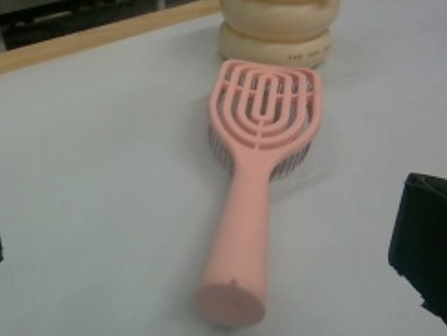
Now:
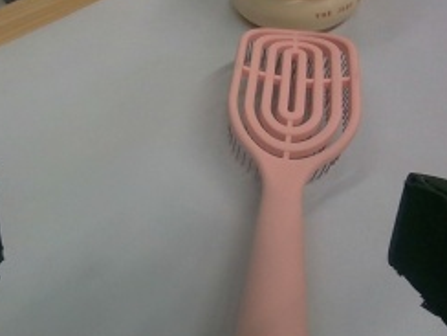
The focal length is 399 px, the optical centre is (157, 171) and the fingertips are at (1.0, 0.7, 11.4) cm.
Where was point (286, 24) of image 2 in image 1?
[263, 61]
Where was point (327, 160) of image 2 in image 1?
[292, 151]
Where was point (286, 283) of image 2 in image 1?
[249, 230]
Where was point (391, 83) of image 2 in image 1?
[353, 112]
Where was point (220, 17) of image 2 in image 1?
[209, 61]
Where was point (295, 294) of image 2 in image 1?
[257, 239]
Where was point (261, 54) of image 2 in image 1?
[239, 75]
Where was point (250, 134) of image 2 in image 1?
[226, 130]
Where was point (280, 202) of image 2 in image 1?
[249, 179]
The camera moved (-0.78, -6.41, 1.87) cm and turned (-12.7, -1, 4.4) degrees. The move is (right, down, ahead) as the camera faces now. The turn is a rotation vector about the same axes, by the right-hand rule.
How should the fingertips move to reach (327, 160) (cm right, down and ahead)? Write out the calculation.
Same point in image 1: (292, 151)
Lens distortion: small
Corrected for the turn = (292, 151) rotated by (12.7, 1, -4.4) degrees = (300, 48)
Disparity in y = 48 - 160 = -112 px
Pixels from centre = 48 - 171 = -123 px
Depth = (focal length × move down - pixels from centre × move ahead) / disparity = (399 × (-6.41) - (-123) × 1.87) / (-112) = (-2557.59 - (-230.01)) / (-112) = -2327.58 / (-112) = 20.8 cm
Right of the camera = (x - centre x) × depth / focal length = (327 - 157) × 20.8 / 399 = 8.9 cm
Down from the camera = (y - centre y) × depth / focal length = (160 - 171) × 20.8 / 399 = -0.6 cm
From the fingertips = (right, down, depth) - fingertips = (8.9, -0.6, 20.8) - (1.0, 0.7, 11.4) = (7.9, -1.3, 9.4) cm
Between the fingers? no
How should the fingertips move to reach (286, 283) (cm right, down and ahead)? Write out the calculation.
Same point in image 1: (249, 230)
Lens distortion: small
Corrected for the turn = (249, 230) rotated by (12.7, 1, -4.4) degrees = (257, 134)
Disparity in y = 134 - 283 = -149 px
Pixels from centre = 134 - 171 = -37 px
Depth = (focal length × move down - pixels from centre × move ahead) / disparity = (399 × (-6.41) - (-37) × 1.87) / (-149) = (-2557.59 - (-69.19)) / (-149) = -2488.4 / (-149) = 16.7 cm
Right of the camera = (x - centre x) × depth / focal length = (286 - 157) × 16.7 / 399 = 5.4 cm
Down from the camera = (y - centre y) × depth / focal length = (283 - 171) × 16.7 / 399 = 4.7 cm
From the fingertips = (right, down, depth) - fingertips = (5.4, 4.7, 16.7) - (1.0, 0.7, 11.4) = (4.4, 4.0, 5.3) cm
Between the fingers? no
